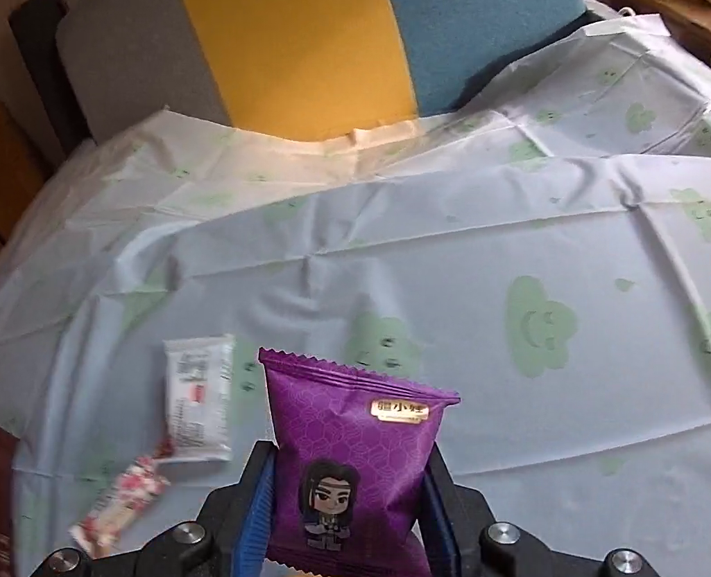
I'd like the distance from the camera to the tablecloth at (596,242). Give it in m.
0.261
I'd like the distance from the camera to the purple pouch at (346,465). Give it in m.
0.093
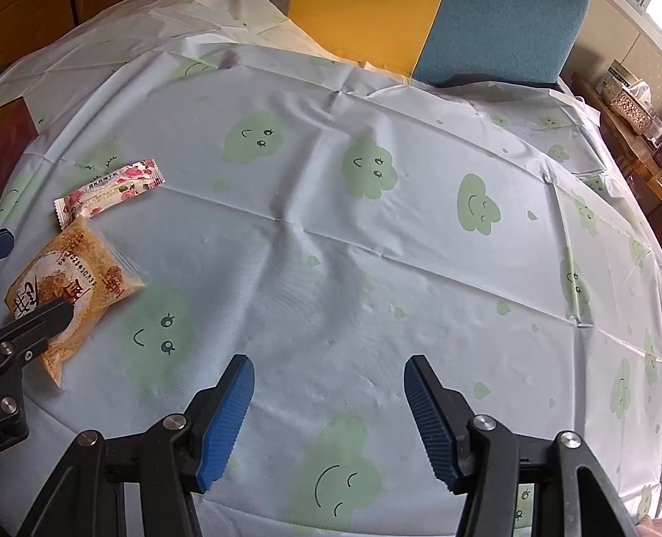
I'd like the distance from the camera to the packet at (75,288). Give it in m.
0.126
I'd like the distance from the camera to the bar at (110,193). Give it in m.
0.163
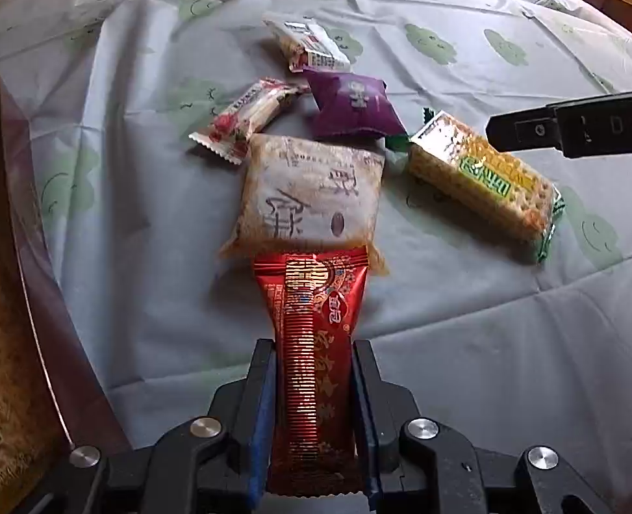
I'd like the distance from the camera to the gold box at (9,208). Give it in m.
0.125
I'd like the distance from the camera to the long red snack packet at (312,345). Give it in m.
0.112
